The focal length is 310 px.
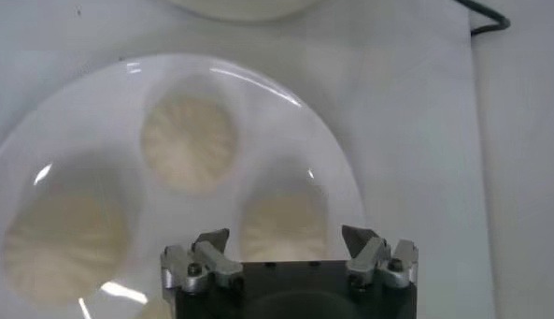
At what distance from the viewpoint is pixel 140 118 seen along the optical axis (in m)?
0.28

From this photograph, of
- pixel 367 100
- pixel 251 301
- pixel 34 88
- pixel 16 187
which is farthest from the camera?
pixel 367 100

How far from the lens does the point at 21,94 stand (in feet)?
0.89

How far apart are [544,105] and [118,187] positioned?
499mm

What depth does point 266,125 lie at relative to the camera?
0.30m

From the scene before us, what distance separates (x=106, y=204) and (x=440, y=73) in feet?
1.25

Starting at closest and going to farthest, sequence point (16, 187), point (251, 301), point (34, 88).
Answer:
point (251, 301) → point (16, 187) → point (34, 88)

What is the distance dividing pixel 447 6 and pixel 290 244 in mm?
347

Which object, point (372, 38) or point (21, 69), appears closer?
point (21, 69)

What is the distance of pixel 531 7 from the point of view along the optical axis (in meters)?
0.41

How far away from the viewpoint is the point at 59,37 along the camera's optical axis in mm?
286

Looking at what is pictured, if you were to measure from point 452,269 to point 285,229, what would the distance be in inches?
7.40

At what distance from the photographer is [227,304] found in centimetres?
13.4

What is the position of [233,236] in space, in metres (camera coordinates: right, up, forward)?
(-0.040, -0.071, 0.282)

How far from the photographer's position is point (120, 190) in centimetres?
26.7

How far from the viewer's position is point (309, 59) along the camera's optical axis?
332 millimetres

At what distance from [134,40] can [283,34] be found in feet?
0.49

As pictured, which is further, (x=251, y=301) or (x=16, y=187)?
(x=16, y=187)

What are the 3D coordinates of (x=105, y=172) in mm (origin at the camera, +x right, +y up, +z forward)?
(-149, -11, 265)

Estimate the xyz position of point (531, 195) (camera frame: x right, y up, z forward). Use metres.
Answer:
(0.301, -0.042, 0.357)

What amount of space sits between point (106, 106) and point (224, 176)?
0.12 metres

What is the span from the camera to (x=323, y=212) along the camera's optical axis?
29.8cm

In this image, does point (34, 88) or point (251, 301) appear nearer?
point (251, 301)
